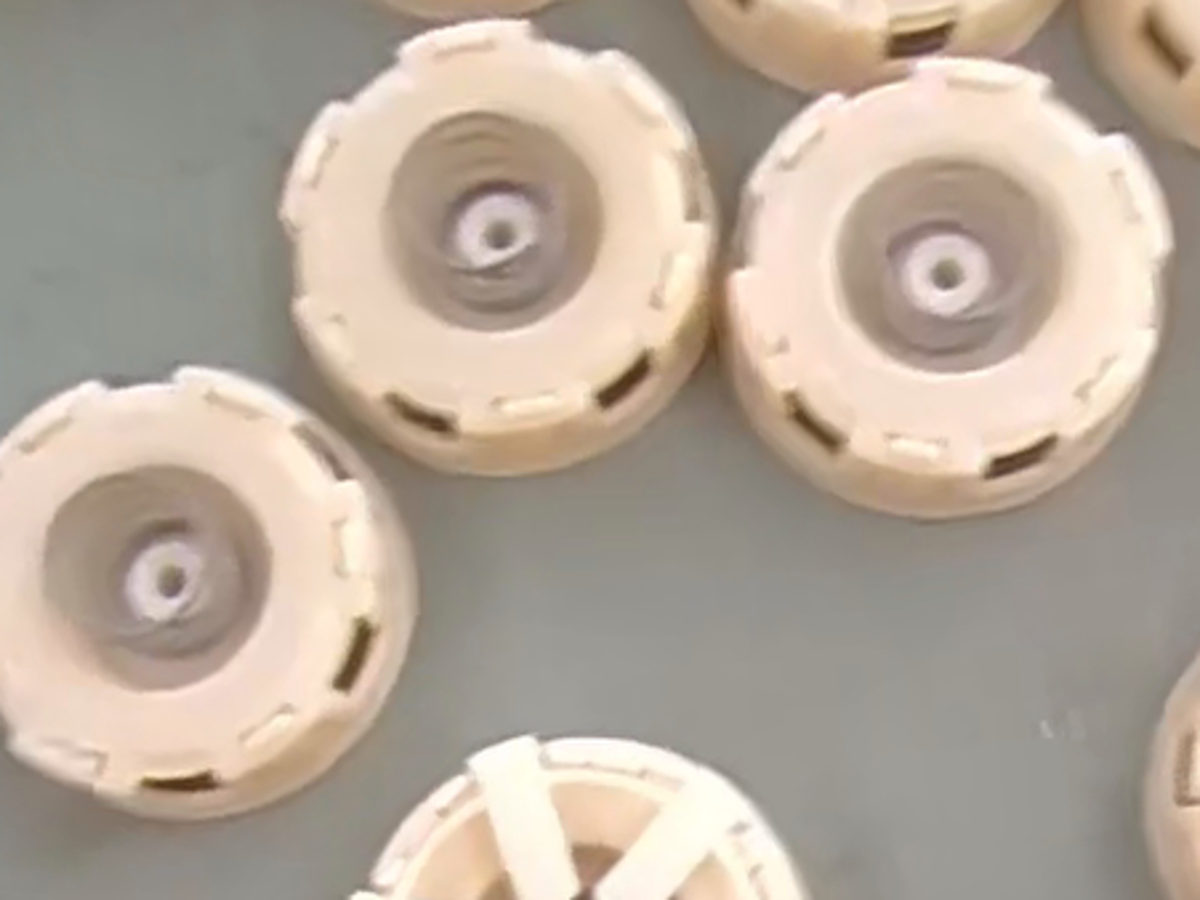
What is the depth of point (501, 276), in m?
0.250
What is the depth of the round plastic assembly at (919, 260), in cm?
25.8
